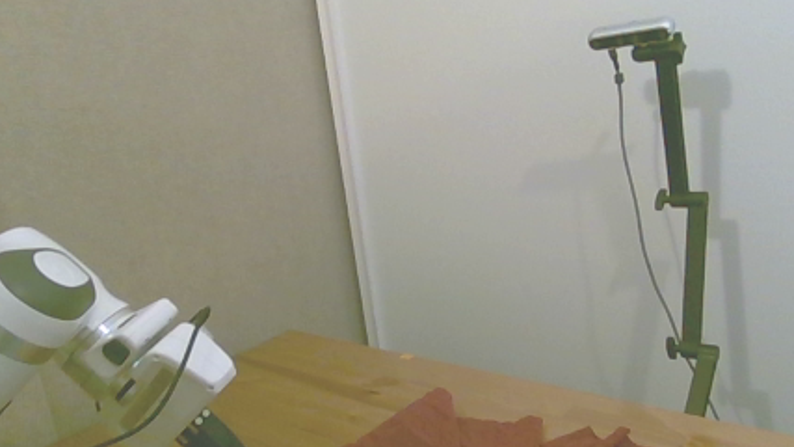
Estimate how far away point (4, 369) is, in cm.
60.6
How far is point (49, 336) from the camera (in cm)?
61.5
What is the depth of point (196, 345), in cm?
67.4
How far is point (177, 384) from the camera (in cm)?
68.1
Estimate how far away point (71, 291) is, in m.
0.63
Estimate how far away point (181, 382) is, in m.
0.68
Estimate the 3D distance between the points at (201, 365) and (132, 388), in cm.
9.5
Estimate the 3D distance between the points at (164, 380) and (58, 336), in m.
0.11
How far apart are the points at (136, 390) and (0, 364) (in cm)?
14.0
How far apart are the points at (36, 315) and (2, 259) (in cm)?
5.7
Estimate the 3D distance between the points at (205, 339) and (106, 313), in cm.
10.4
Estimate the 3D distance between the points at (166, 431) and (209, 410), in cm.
4.9
